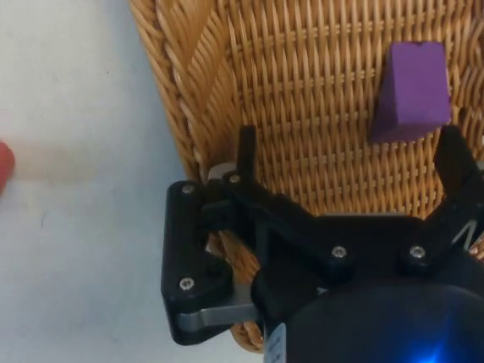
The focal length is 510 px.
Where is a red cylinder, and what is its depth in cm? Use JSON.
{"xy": [6, 156], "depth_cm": 28.8}
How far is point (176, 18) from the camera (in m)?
0.205
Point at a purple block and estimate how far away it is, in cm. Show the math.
Pixel: (415, 106)
Edge pixels: (410, 42), (410, 140)
Apparent size = 140 - 42 = 98 px
Actual size ≈ 5.3 cm
Distance from the camera = focal length · actual size / apparent size = 510 · 5.3 / 98 = 27.6 cm
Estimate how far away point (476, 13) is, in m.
0.267
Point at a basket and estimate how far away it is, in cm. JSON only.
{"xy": [292, 68], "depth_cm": 27.2}
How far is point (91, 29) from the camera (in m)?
0.257
